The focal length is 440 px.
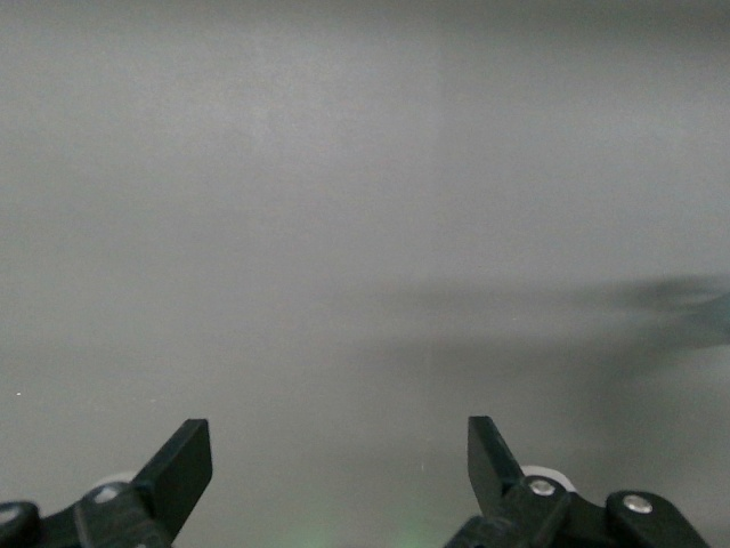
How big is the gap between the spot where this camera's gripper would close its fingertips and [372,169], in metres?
0.42

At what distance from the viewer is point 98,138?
1.761ft

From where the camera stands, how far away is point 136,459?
0.63 m

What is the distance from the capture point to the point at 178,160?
0.54m

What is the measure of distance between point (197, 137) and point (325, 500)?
52.5 cm

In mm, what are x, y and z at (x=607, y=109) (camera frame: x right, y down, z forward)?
(284, -202, 521)

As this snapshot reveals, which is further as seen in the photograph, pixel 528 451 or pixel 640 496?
pixel 528 451

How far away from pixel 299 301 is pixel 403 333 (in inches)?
5.60

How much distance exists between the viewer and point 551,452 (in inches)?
24.31

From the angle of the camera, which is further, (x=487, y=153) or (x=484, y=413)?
(x=484, y=413)

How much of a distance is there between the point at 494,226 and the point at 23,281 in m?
0.61

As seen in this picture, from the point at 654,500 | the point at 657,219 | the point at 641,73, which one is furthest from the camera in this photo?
the point at 657,219

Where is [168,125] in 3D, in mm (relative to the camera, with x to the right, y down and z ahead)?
(-243, -187, 533)

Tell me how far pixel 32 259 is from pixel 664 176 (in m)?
0.81

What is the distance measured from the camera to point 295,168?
54.1 centimetres

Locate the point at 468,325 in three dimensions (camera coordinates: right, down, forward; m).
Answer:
(0.131, 0.062, 0.580)

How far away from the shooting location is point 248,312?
58.1cm

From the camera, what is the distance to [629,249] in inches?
21.88

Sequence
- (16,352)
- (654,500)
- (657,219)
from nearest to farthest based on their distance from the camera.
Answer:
(654,500) < (657,219) < (16,352)

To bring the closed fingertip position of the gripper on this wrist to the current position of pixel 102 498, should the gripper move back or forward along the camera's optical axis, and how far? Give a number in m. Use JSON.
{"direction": "back", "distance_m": 0.060}

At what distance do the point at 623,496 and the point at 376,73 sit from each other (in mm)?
510

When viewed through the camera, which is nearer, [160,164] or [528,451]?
[160,164]

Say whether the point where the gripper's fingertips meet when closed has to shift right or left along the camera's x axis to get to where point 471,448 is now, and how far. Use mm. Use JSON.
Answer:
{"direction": "right", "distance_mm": 44}

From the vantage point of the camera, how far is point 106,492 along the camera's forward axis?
10.7 centimetres

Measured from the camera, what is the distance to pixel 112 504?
0.10 meters

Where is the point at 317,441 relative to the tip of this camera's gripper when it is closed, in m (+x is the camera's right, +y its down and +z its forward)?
(-0.061, 0.165, 0.455)

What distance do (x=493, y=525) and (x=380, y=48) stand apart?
530 millimetres
